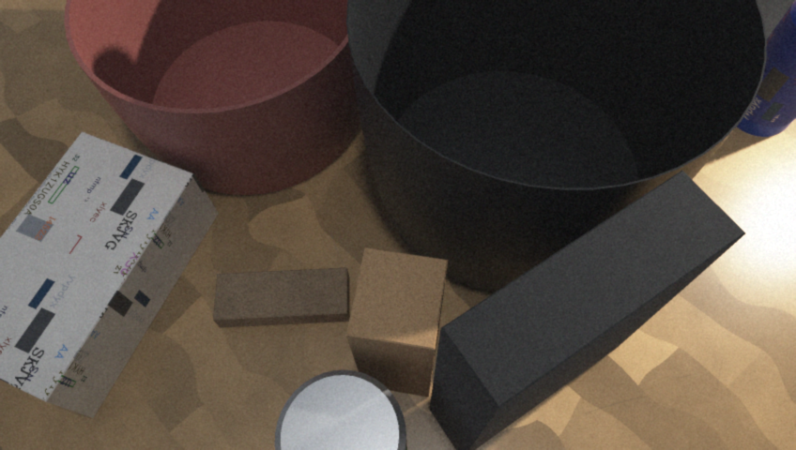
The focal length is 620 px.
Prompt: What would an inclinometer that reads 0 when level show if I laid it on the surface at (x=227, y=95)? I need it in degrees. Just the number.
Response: 0

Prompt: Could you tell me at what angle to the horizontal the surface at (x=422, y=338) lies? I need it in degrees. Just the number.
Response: 0

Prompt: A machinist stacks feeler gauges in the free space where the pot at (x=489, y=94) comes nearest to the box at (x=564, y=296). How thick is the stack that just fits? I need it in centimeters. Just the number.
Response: 0.7

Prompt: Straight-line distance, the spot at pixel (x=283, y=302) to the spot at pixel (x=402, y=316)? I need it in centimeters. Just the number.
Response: 15.5

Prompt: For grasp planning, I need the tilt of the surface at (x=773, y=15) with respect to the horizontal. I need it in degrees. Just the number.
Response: 0

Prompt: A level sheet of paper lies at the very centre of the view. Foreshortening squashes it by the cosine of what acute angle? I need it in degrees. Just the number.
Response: 26

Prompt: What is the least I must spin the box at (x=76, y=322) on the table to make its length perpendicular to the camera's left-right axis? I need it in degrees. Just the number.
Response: 25

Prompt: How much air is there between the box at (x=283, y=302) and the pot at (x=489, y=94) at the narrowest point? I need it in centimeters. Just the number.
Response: 5.1

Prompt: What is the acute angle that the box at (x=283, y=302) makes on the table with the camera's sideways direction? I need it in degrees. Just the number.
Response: 3

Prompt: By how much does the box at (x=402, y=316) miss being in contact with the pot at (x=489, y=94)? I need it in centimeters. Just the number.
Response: 3.0

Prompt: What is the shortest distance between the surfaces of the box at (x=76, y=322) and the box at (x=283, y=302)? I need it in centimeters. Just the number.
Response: 3.6

